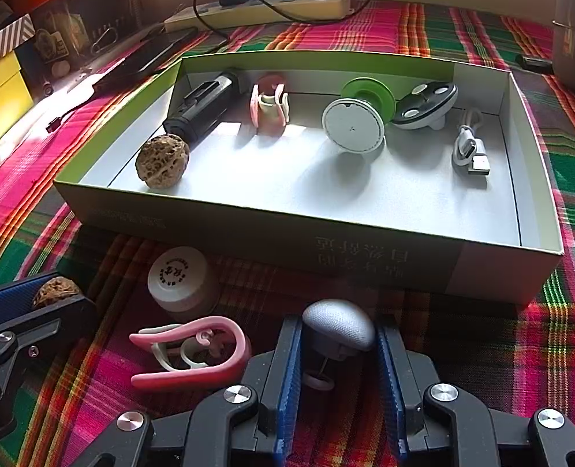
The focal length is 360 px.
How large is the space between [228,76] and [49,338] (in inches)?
8.00

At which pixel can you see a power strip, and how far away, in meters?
(260, 8), 0.386 meters

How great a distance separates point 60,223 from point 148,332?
136 mm

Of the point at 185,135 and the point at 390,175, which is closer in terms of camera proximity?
the point at 390,175

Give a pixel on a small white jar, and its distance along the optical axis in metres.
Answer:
(179,279), 0.134 metres

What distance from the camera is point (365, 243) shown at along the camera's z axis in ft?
0.393

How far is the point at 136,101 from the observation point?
0.716 feet

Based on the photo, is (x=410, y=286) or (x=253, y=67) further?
(x=253, y=67)

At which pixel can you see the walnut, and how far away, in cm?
(49, 294), 13.7 cm

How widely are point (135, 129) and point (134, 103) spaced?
0.018m

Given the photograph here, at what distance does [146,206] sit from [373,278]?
0.102 m

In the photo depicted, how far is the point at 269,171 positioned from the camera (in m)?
0.193

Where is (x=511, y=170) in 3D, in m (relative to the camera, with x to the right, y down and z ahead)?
(0.121, -0.036, 0.164)

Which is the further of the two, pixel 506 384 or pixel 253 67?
pixel 253 67

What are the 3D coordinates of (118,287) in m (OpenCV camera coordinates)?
(-0.084, 0.026, 0.161)

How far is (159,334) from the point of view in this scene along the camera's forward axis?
12.2 cm

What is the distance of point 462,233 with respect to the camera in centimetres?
14.7

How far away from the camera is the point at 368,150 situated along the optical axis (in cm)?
18.5

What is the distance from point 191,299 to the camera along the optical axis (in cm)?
13.0

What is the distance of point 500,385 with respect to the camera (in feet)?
0.336
